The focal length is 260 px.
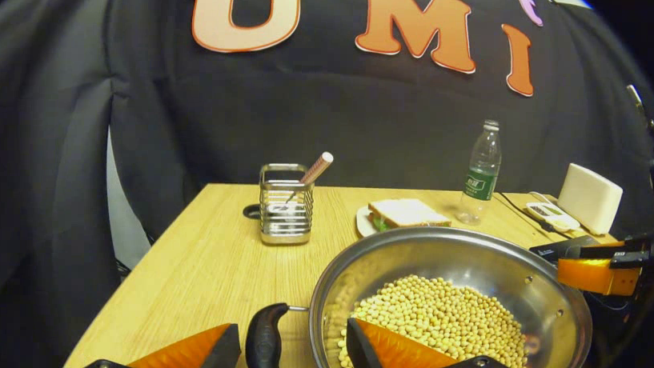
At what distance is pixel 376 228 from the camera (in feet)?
1.32

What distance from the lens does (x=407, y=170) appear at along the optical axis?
0.69 m

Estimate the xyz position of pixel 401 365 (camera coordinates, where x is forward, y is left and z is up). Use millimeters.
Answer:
(85, -38, -91)

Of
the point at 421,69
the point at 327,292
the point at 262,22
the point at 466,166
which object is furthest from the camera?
the point at 466,166

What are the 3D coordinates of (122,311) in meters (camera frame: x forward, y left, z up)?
(0.157, 0.194, -0.140)

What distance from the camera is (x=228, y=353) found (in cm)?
10.1

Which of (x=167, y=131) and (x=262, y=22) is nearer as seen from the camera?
(x=262, y=22)

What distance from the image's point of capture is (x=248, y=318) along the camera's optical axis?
199 mm

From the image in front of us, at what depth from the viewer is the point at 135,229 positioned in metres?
0.61

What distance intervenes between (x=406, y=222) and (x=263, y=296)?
236mm

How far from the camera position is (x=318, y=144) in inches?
25.02

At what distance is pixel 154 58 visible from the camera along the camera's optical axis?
48.5cm

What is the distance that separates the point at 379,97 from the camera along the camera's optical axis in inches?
23.49

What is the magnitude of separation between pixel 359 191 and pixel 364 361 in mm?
484

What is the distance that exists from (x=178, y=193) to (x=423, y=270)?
663mm

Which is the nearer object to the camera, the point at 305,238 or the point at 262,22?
the point at 305,238

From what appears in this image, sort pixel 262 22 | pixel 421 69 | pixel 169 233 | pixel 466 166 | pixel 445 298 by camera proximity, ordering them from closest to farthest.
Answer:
pixel 445 298
pixel 169 233
pixel 262 22
pixel 421 69
pixel 466 166

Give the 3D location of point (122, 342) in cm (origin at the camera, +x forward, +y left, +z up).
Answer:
(12.4, 17.1, -15.6)

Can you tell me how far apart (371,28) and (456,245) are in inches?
22.35

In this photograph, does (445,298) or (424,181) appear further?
(424,181)

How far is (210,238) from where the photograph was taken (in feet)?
1.04

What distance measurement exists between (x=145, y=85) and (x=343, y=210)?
0.61 m

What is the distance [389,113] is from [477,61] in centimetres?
34.4
